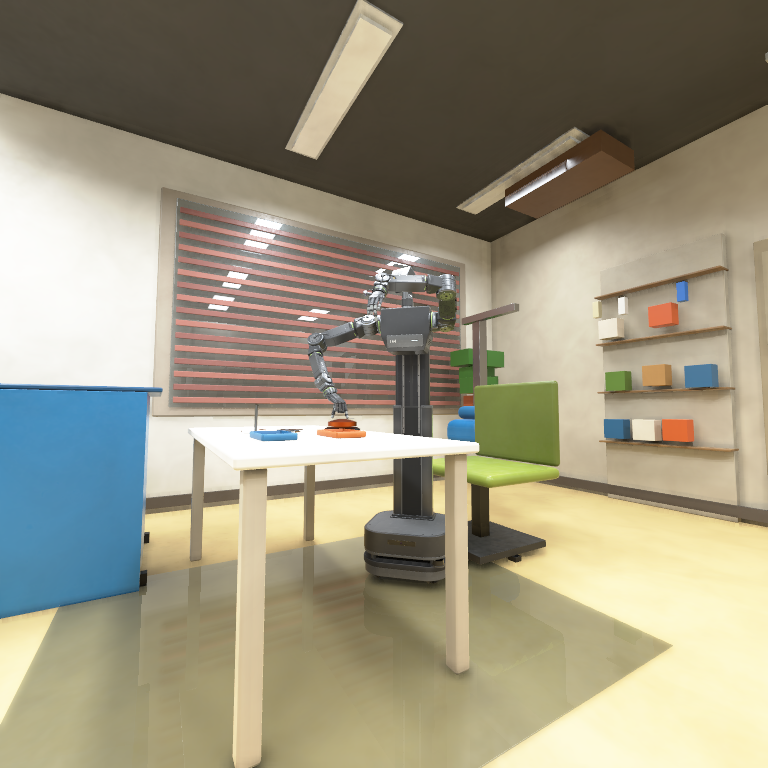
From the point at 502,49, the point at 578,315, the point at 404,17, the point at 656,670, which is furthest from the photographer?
the point at 578,315

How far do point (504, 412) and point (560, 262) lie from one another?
264.7cm

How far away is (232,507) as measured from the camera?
3.406m

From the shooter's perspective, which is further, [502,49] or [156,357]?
[156,357]

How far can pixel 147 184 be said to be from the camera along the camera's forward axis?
3.311 meters

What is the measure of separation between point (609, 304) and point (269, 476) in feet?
12.348

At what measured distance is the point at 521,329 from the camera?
488.3 centimetres

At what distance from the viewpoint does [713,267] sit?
10.080 feet

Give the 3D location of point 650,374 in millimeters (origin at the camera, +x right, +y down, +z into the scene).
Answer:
(2337, -83, 3384)

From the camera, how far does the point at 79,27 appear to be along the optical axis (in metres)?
2.386

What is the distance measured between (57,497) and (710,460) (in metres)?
4.330

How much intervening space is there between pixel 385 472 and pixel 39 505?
3101 mm

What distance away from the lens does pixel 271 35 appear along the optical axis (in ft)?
7.986

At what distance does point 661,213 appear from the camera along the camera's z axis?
139.84 inches

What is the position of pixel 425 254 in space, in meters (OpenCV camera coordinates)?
(0.514, -1.603, 4.777)

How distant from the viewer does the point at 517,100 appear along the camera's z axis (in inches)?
115.80

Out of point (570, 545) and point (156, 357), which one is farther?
point (156, 357)

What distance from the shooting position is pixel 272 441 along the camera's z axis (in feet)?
4.432

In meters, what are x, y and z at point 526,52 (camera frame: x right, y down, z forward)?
(0.940, -2.187, 2.546)

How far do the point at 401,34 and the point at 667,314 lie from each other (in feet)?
9.639

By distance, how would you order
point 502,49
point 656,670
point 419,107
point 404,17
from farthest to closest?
point 419,107 > point 502,49 > point 404,17 > point 656,670

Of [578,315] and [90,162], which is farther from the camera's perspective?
[578,315]

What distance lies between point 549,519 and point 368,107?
353.7 cm
